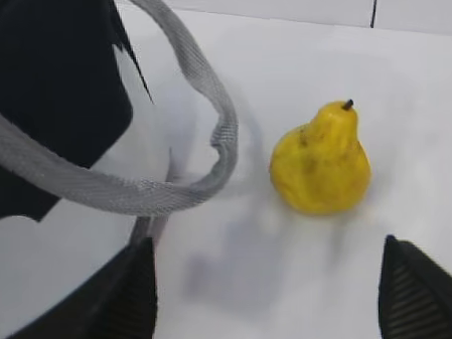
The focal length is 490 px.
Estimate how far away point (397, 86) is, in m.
0.478
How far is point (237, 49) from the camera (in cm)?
54.2
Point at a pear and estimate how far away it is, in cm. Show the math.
Position in the image: (322, 161)
Opposite edges: (270, 174), (365, 150)
Size in pixels = sqrt((365 - 270)**2 + (174 - 150)**2) = 98 px
Real size ~ 7.0 cm
Distance from the camera = focal length * real size / size in pixels = 490 * 7.0 / 98 = 35.0 cm
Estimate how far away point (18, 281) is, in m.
0.215
